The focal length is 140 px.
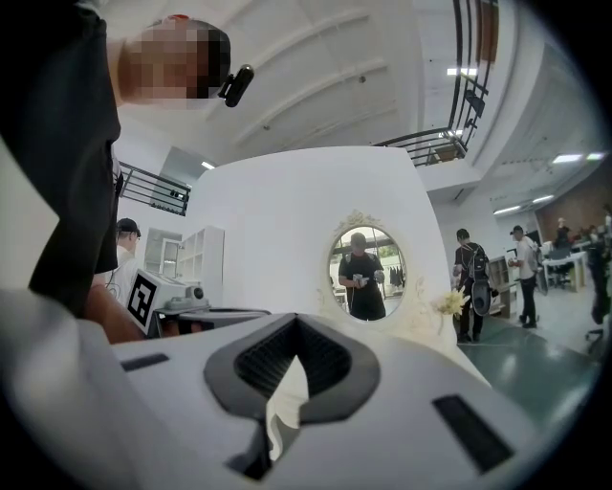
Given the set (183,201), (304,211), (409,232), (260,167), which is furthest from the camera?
(183,201)

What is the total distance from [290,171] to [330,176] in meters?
0.429

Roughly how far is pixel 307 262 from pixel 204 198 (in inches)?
91.28

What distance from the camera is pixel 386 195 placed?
0.823 metres

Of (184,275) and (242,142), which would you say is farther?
(242,142)

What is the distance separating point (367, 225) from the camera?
2.735ft

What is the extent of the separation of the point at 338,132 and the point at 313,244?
4535 millimetres

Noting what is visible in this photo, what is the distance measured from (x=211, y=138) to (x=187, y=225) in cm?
309.6

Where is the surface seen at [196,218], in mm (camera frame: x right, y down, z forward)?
(-1878, -448, 2191)

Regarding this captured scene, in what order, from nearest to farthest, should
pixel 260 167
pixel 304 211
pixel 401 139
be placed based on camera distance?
pixel 304 211
pixel 260 167
pixel 401 139

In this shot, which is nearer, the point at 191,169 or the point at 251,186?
the point at 251,186

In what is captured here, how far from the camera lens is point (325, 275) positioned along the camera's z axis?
907 mm

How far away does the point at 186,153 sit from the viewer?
3.173 m

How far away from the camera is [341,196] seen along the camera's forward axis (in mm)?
970

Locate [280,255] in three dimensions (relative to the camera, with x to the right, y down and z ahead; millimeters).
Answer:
(-179, 87, 1132)

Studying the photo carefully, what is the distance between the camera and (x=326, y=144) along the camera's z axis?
387.4 cm

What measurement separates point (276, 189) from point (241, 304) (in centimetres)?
115.6

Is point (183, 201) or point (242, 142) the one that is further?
point (242, 142)

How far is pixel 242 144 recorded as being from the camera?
154.47 inches

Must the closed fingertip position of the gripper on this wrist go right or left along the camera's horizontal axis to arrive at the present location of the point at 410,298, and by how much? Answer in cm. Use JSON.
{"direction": "right", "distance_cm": 58.4}

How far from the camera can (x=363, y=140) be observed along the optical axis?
134.43 inches

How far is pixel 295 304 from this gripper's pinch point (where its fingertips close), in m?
0.952

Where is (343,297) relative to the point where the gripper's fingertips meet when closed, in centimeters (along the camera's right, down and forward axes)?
(25.7, 27.4, 73.8)

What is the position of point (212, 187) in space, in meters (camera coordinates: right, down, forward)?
(-1.512, -0.954, 2.098)

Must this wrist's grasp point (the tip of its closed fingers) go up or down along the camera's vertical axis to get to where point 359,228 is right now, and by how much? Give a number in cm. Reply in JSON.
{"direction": "up", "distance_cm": 15.3}

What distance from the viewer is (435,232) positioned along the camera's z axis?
2.152 feet

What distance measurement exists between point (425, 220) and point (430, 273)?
11.95 inches
